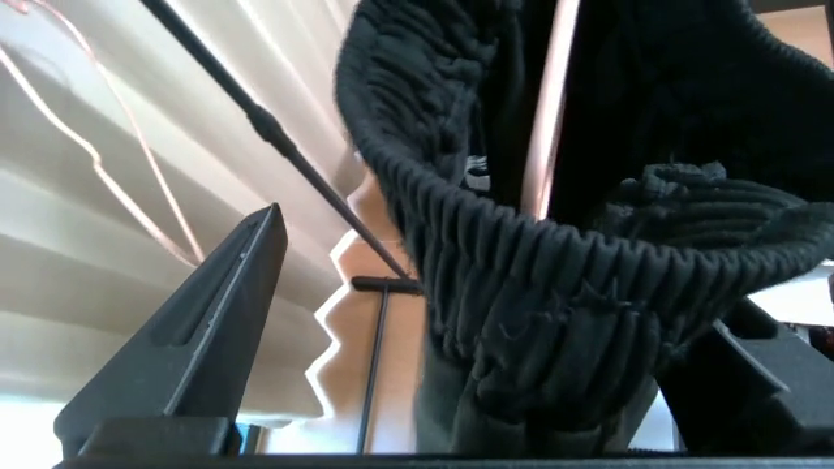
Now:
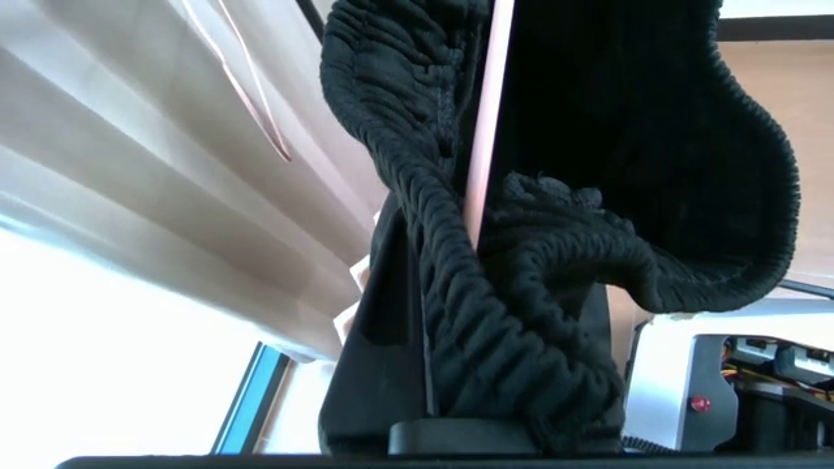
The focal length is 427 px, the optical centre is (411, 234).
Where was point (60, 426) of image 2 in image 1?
out of view
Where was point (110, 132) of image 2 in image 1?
out of view
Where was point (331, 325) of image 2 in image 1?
[303, 379]
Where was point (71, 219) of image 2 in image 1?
out of view
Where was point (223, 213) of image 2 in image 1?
[156, 295]
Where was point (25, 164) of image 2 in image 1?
out of view
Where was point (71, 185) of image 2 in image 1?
out of view
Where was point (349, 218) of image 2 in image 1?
[302, 263]
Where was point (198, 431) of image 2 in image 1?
out of view
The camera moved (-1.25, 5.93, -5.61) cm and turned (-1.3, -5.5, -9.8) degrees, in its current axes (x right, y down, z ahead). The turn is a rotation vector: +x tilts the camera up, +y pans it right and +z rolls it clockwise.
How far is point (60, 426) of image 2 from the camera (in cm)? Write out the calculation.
In image 1: out of view, so can't triangulate
Depth ≈ 85.3 cm
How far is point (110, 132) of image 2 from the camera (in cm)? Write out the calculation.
In image 1: out of view, so can't triangulate
Depth ≈ 60.4 cm
